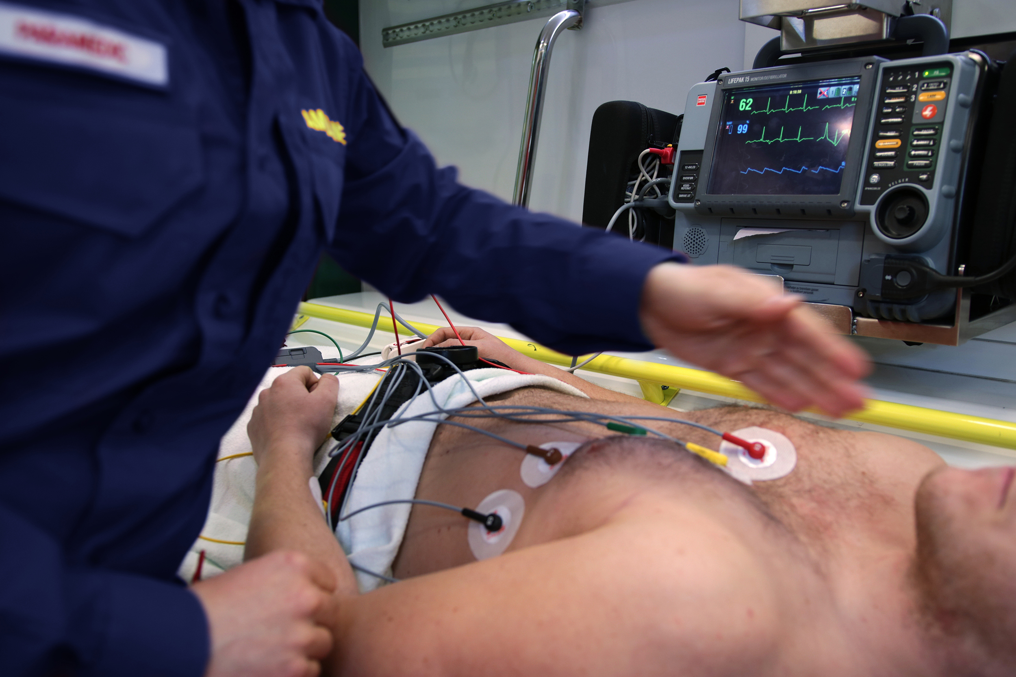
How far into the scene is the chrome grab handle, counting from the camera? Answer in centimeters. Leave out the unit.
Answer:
107.5
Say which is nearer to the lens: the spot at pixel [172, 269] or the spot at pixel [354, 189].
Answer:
spot at pixel [172, 269]
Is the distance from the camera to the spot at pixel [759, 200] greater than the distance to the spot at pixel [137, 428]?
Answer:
Yes.
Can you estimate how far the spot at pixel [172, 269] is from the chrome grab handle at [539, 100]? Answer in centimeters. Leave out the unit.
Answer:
81.5
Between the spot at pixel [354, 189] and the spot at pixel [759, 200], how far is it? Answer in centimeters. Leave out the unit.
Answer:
46.2
